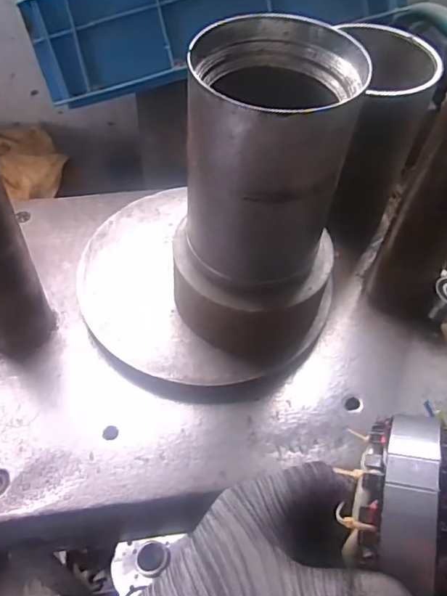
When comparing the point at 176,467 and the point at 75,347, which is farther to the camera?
the point at 75,347

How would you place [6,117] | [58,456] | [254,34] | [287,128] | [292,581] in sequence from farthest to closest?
[6,117] → [58,456] → [254,34] → [287,128] → [292,581]

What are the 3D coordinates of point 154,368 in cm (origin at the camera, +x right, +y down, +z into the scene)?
(-6.6, 6.6, 47.5)

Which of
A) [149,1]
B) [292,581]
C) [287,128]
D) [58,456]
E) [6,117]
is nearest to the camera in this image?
[292,581]

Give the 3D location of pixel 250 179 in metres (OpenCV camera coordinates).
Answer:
(0.017, -0.079, 0.349)

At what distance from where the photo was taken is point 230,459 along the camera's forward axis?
44.9cm

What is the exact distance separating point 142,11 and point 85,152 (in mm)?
484

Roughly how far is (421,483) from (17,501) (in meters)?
0.323

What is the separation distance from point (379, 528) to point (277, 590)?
0.194 ft

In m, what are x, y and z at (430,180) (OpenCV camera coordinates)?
(0.171, -0.097, 0.438)

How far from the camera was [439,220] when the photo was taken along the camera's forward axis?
1.524ft

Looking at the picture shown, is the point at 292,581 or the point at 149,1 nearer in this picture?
the point at 292,581

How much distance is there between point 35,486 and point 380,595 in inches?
11.91

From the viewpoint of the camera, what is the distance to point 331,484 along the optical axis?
0.908ft

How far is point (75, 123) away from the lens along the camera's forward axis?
1009 mm

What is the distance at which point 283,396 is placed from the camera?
486 mm

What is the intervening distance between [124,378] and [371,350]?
25.1cm

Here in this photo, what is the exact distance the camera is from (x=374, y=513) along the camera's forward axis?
0.857 feet

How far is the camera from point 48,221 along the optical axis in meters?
0.608

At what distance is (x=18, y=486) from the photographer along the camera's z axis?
0.423 m

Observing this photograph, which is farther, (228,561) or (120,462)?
(120,462)

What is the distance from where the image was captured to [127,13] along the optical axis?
590 millimetres

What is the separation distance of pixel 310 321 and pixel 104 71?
391 millimetres
